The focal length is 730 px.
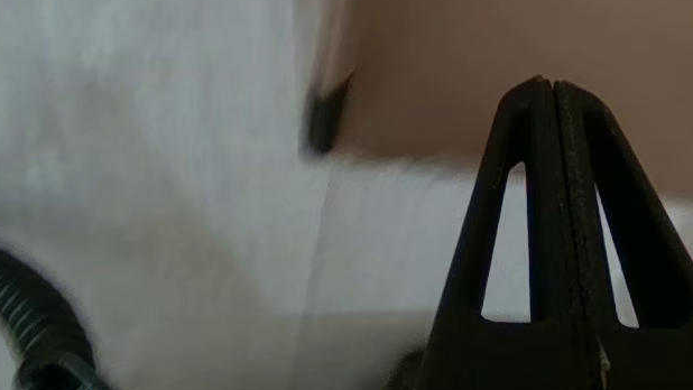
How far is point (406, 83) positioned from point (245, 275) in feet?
0.688

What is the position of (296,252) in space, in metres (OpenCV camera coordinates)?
(-0.022, 0.027, 0.361)

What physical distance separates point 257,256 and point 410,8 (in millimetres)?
185

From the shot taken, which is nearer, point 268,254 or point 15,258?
point 15,258

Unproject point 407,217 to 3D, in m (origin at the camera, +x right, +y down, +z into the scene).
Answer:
(0.030, 0.011, 0.351)

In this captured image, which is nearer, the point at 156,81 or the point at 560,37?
the point at 560,37

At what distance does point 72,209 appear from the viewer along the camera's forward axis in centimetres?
33.1

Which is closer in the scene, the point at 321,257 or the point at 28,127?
the point at 28,127

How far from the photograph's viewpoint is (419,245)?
1.199 feet

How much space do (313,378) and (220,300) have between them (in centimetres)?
8.7

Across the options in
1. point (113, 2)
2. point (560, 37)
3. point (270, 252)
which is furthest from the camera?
point (270, 252)

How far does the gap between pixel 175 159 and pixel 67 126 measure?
0.133ft

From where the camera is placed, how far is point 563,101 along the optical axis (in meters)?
0.114

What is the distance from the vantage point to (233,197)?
33.2 centimetres

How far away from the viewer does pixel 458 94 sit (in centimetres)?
18.0

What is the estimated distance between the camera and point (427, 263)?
37.6 cm

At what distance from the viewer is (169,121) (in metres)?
0.300

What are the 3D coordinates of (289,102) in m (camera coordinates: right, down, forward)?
(-0.021, -0.037, 0.295)

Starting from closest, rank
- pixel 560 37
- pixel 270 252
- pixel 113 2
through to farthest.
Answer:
pixel 560 37 < pixel 113 2 < pixel 270 252

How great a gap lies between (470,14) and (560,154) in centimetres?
11.4

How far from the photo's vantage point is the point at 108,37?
27.0cm

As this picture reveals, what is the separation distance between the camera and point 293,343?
0.414 meters

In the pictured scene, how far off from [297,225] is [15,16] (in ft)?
0.469
